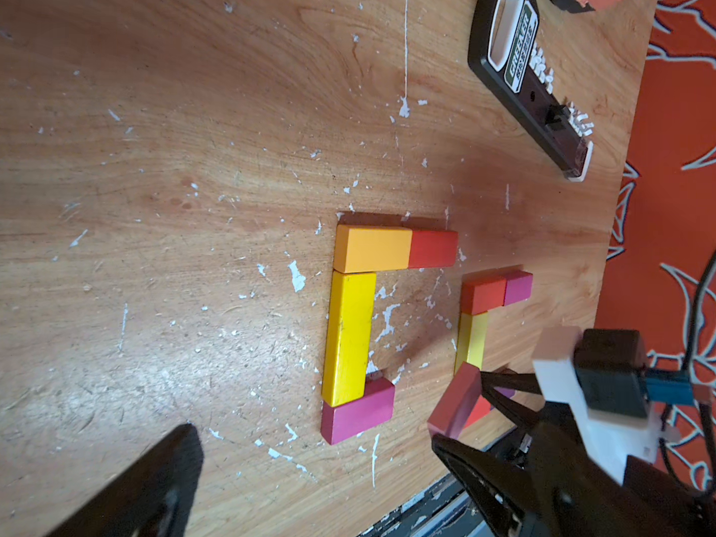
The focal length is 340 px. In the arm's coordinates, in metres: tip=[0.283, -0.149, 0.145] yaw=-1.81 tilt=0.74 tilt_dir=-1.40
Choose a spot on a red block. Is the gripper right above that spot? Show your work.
Red block: at (433, 243)
Spot straight below the gripper: (220, 309)
Error right in the image ≈ 0.164 m
Error up in the image ≈ 0.018 m
Image right, in the arm's axes = (cos(yaw), sin(yaw)) = (cos(-1.81), sin(-1.81)) = (-0.237, -0.972)
Image up, in the arm's axes = (-sin(yaw), cos(yaw)) = (0.972, -0.237)
Move = error right × image right + error up × image up = 0.164 × (-0.237, -0.972) + 0.018 × (0.972, -0.237) = (-0.021, -0.164) m
Target = tip + move = (0.283, -0.149) + (-0.021, -0.164) = (0.262, -0.313) m
Distance to move = √((-0.021)² + (-0.164)²) = 0.165 m
Lined up (within 0.02 m)? 0.165 ≥ 0.02, so no
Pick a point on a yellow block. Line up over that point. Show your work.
Yellow block: at (353, 287)
Spot straight below the gripper: (220, 309)
Error right in the image ≈ 0.085 m
Error up in the image ≈ -0.001 m
Image right, in the arm's axes = (cos(yaw), sin(yaw)) = (cos(-1.81), sin(-1.81)) = (-0.237, -0.972)
Image up, in the arm's axes = (-sin(yaw), cos(yaw)) = (0.972, -0.237)
Move = error right × image right + error up × image up = 0.085 × (-0.237, -0.972) + (-0.001) × (0.972, -0.237) = (-0.021, -0.082) m
Target = tip + move = (0.283, -0.149) + (-0.021, -0.082) = (0.262, -0.231) m
Distance to move = √((-0.021)² + (-0.082)²) = 0.085 m
Lined up before moving (within 0.02 m)? 0.085 ≥ 0.02, so no
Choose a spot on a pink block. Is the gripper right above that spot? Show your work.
Pink block: at (360, 415)
Spot straight below the gripper: (220, 309)
Error right in the image ≈ 0.091 m
Error up in the image ≈ -0.098 m
Image right, in the arm's axes = (cos(yaw), sin(yaw)) = (cos(-1.81), sin(-1.81)) = (-0.237, -0.972)
Image up, in the arm's axes = (-sin(yaw), cos(yaw)) = (0.972, -0.237)
Move = error right × image right + error up × image up = 0.091 × (-0.237, -0.972) + (-0.098) × (0.972, -0.237) = (-0.117, -0.065) m
Target = tip + move = (0.283, -0.149) + (-0.117, -0.065) = (0.166, -0.214) m
Distance to move = √((-0.117)² + (-0.065)²) = 0.134 m
Lined up (within 0.02 m)? 0.134 ≥ 0.02, so no
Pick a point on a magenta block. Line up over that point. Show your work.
Magenta block: at (520, 279)
Spot straight below the gripper: (220, 309)
Error right in the image ≈ 0.318 m
Error up in the image ≈ -0.039 m (as if seen from straight overhead; perspective puts the point's pixel above the landing spot)
Image right, in the arm's axes = (cos(yaw), sin(yaw)) = (cos(-1.81), sin(-1.81)) = (-0.237, -0.972)
Image up, in the arm's axes = (-sin(yaw), cos(yaw)) = (0.972, -0.237)
Move = error right × image right + error up × image up = 0.318 × (-0.237, -0.972) + (-0.039) × (0.972, -0.237) = (-0.113, -0.300) m
Target = tip + move = (0.283, -0.149) + (-0.113, -0.300) = (0.170, -0.449) m
Distance to move = √((-0.113)² + (-0.300)²) = 0.321 m
Lined up before moving (within 0.02 m)? 0.321 ≥ 0.02, so no
